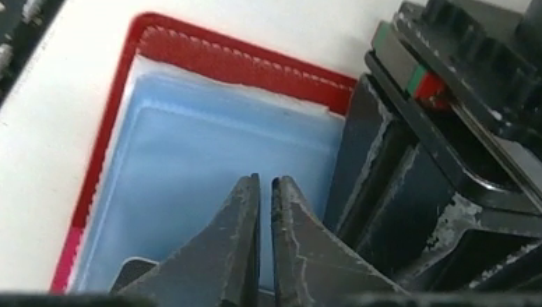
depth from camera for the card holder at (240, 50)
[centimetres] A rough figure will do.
16

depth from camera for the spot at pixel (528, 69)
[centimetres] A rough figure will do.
12

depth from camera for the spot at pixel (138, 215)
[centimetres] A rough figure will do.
16

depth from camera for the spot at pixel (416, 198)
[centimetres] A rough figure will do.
13

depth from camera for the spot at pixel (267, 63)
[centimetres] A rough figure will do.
16

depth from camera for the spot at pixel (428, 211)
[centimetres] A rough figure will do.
12

